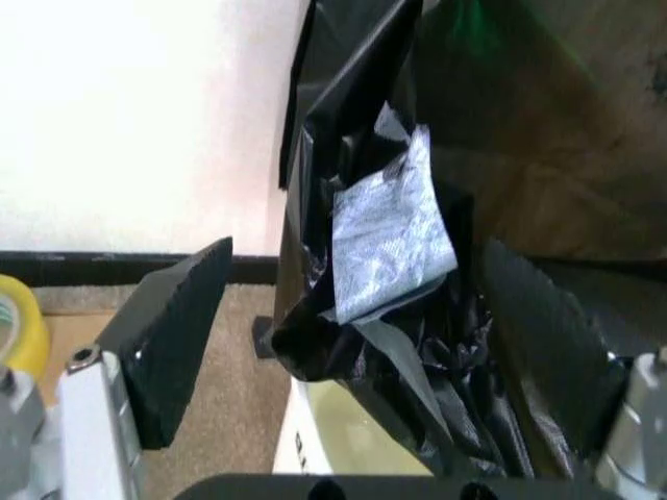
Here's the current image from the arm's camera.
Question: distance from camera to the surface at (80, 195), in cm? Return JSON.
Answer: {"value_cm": 42.4}

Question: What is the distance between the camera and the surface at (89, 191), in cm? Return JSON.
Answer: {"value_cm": 42.3}

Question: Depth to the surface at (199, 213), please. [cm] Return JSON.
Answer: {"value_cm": 48.8}

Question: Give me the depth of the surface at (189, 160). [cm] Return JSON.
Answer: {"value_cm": 43.7}

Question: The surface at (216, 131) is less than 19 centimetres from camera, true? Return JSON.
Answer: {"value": false}

